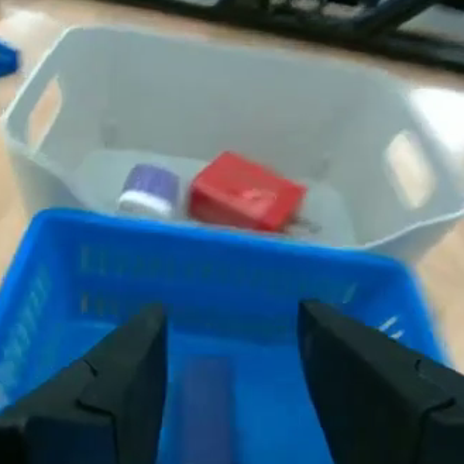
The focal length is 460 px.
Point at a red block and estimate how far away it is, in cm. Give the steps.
Location: (247, 189)
Endpoints: (192, 182), (301, 203)
Size in the image = sqrt((301 - 192)**2 + (203 - 182)**2) = 111 px
Real size ~ 6.2 cm
Depth = focal length * real size / size in the image = 460 * 6.2 / 111 = 25.7 cm
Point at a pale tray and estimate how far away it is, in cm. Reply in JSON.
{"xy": [86, 74], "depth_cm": 26.7}
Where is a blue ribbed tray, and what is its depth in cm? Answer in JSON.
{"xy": [114, 281], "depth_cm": 19.4}
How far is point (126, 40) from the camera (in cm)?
26.4
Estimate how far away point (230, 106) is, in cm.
28.9
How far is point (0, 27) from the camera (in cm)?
43.4
